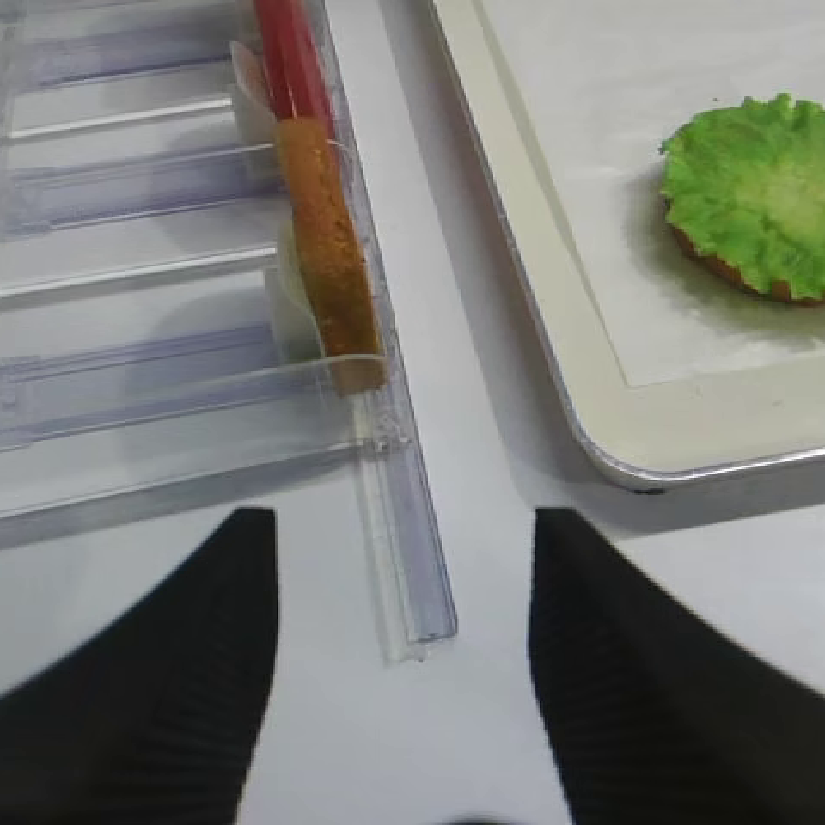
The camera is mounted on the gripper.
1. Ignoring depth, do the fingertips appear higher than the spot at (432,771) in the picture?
yes
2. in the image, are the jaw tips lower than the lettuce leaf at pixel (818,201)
yes
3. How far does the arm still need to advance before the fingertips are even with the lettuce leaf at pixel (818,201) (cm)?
24.9
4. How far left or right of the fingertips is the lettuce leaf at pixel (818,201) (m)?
right by 0.174
